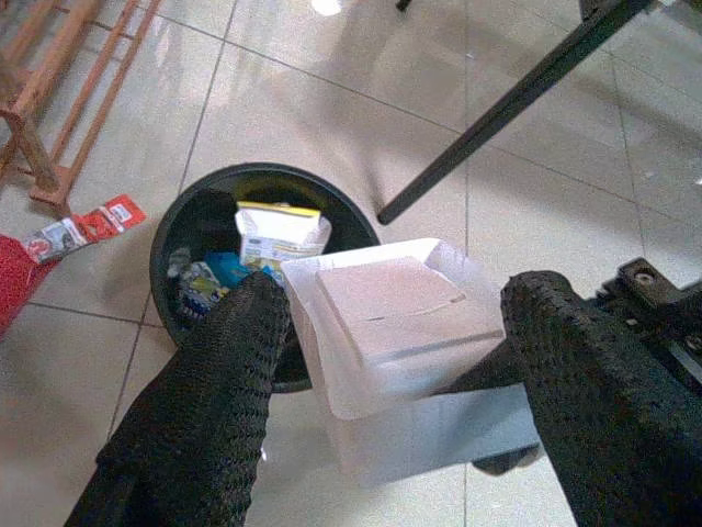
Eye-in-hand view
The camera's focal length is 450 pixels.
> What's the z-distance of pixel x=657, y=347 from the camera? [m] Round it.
around 0.16 meters
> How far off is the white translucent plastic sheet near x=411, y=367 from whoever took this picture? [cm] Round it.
around 18 centimeters
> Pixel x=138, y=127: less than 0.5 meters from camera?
no
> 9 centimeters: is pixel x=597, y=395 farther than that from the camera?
no
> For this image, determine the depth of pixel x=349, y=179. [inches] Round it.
around 33 inches
